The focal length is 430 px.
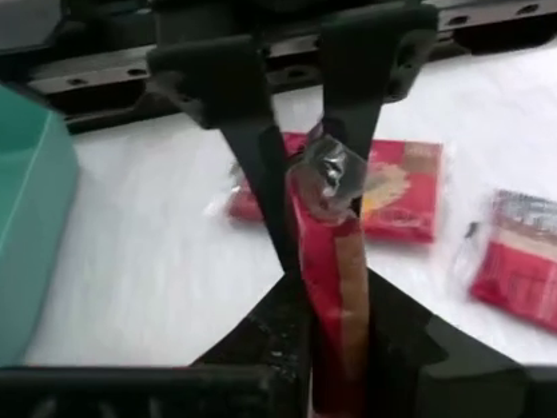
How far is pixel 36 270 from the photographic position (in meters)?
0.310

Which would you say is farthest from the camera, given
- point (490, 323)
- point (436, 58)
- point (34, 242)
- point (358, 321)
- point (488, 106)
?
point (436, 58)

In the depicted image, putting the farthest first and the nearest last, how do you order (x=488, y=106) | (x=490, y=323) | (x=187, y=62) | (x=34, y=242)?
(x=488, y=106) → (x=34, y=242) → (x=490, y=323) → (x=187, y=62)

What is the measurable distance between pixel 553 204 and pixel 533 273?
0.231 ft

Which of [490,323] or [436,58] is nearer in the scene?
[490,323]

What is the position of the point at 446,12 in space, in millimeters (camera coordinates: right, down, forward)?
(49, -57, 123)

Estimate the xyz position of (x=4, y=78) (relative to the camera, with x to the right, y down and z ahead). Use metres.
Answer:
(-0.078, -0.037, 0.122)

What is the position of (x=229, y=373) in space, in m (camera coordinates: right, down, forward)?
(-0.004, 0.013, 0.035)

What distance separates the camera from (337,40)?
106mm

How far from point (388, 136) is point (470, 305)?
172mm

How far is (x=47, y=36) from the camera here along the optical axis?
112mm

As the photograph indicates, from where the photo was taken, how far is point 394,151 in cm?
36.3

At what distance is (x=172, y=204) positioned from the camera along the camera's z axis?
37.2 centimetres

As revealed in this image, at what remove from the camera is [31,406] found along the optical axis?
36mm

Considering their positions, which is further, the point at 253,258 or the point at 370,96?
the point at 253,258

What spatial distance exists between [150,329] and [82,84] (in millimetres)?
207

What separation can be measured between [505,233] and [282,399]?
0.302m

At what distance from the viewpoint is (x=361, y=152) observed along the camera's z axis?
12.1 cm

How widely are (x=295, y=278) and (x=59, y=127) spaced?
339mm

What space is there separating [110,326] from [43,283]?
0.214 feet

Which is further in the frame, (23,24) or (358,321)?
(23,24)

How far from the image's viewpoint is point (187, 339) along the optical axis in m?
0.292

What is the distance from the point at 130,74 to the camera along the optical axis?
135 millimetres
